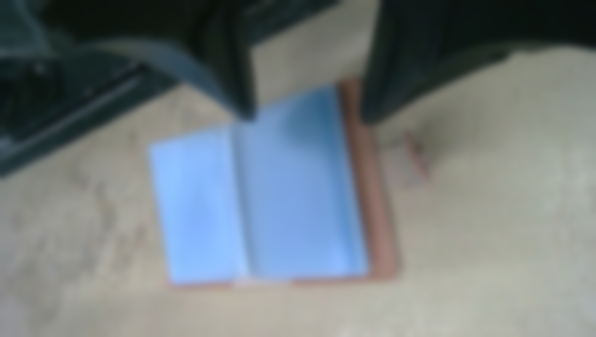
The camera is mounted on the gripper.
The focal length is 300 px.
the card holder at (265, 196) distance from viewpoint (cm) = 17
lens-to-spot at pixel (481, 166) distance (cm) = 13
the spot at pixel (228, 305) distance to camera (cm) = 19
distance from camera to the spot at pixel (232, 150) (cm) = 19
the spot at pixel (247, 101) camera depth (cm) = 13
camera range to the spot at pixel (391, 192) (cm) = 15
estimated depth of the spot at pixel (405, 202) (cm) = 15
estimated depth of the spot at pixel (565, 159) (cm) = 12
